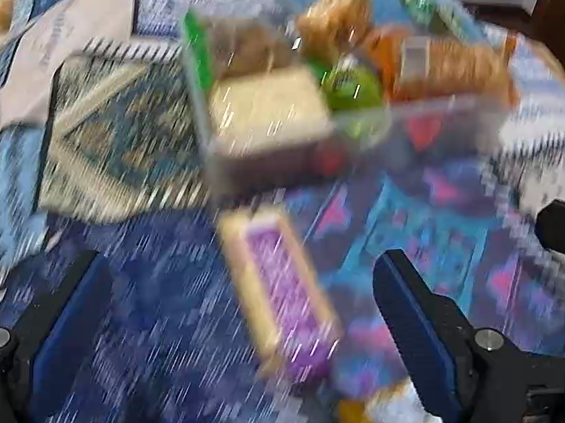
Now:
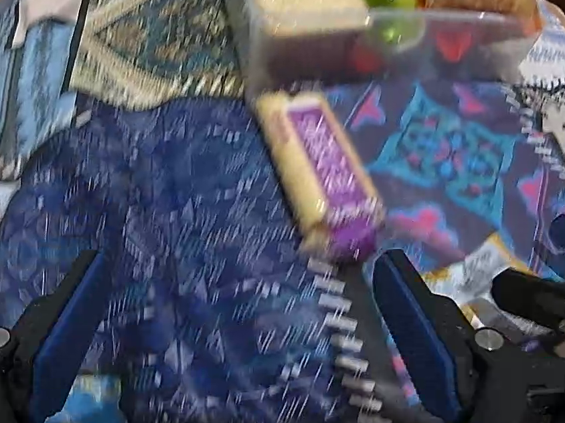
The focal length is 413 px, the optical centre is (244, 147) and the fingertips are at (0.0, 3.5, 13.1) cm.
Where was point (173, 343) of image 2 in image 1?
out of view
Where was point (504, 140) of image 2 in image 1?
[476, 229]
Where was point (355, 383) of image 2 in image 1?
out of view
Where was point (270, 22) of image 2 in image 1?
[224, 142]
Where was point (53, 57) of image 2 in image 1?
[25, 166]
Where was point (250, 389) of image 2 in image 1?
out of view
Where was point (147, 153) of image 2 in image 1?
[116, 271]
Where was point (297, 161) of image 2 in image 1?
[253, 289]
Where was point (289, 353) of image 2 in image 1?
out of view
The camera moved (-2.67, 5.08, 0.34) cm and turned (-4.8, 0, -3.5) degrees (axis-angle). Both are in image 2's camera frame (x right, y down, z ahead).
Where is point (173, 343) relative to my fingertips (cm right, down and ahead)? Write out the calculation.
In image 1: out of view, so can't triangulate
Estimated depth ≈ 16.4 cm
Right of the camera ≈ -3.1 cm
Down from the camera ≈ 8.6 cm
From the fingertips = (right, down, depth) - fingertips = (-3.1, 8.6, 16.4) - (0.0, 3.5, 13.1) = (-3.1, 5.1, 3.3) cm
Is that point where the fingertips would close? no
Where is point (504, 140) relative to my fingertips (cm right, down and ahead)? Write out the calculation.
In image 1: (476, 229)
Lens distortion: too large to triangulate
Estimated depth ≈ 25.4 cm
Right of the camera ≈ 18.7 cm
Down from the camera ≈ -0.5 cm
From the fingertips = (right, down, depth) - fingertips = (18.7, -0.5, 25.4) - (0.0, 3.5, 13.1) = (18.7, -4.0, 12.3) cm
Is that point where the fingertips would close? no
